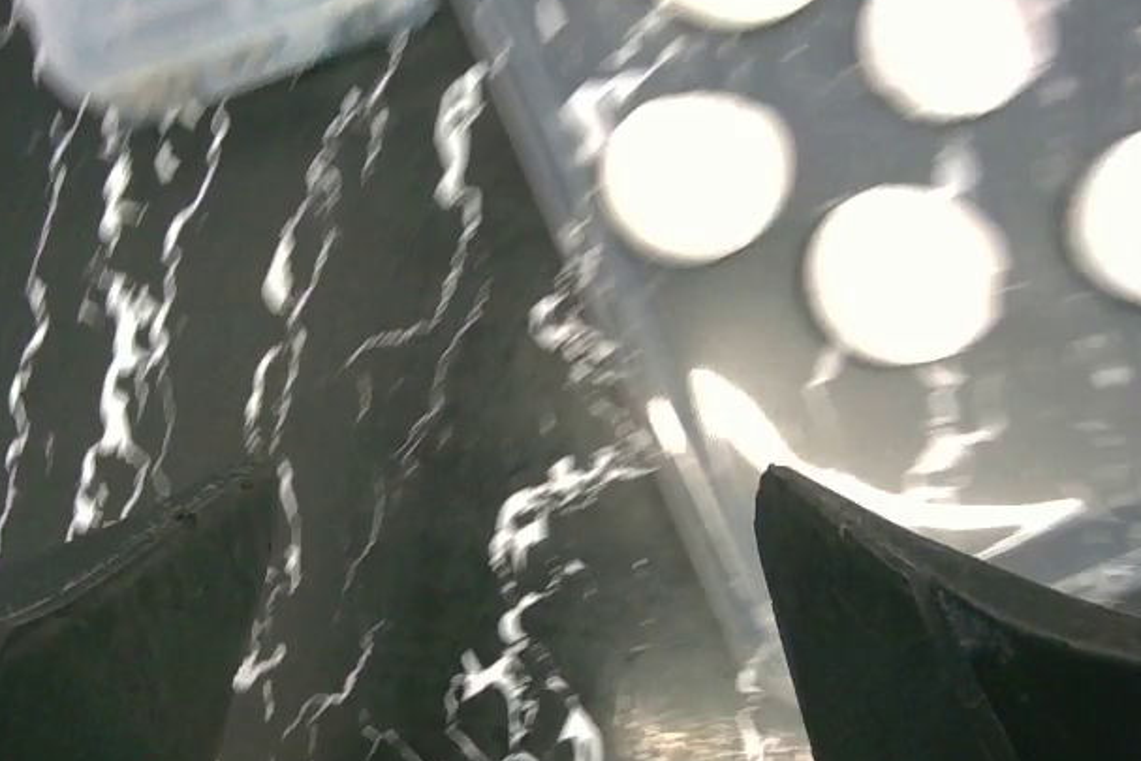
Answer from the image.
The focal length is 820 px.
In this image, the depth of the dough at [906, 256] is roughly 27 centimeters.
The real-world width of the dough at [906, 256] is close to 7 centimeters.
